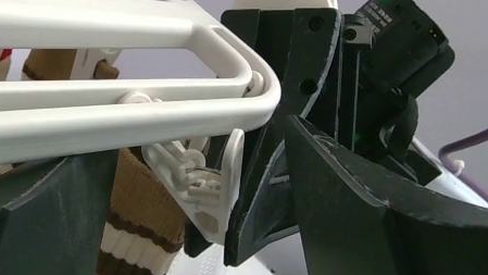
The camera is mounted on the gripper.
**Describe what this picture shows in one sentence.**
A close-up from a robot's gripper shows a white plastic frame with a clip, a black robot arm behind it, and brown and cream striped material at the lower left.

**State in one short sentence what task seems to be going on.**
A robot seems to be working with a clip on a white hanging rack, perhaps to hang or remove a fabric item.

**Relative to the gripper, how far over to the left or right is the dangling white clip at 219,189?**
Estimate: 0.007 m right.

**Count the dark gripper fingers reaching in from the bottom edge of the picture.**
Two fingers

